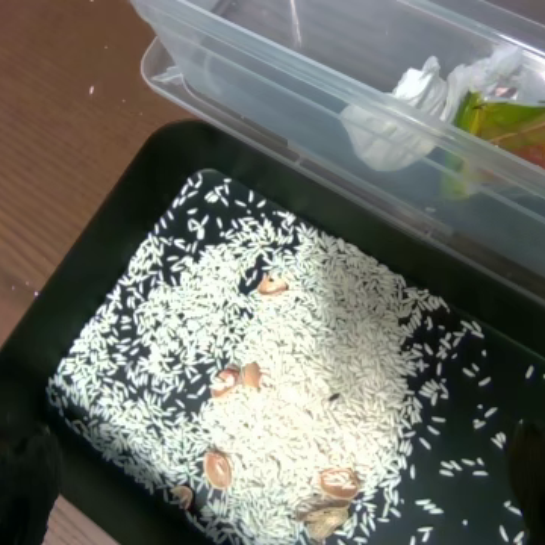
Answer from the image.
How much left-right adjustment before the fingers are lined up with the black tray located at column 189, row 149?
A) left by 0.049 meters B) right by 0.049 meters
A
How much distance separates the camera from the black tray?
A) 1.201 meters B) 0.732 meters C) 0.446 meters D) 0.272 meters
D
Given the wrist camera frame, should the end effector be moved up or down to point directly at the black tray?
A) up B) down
A
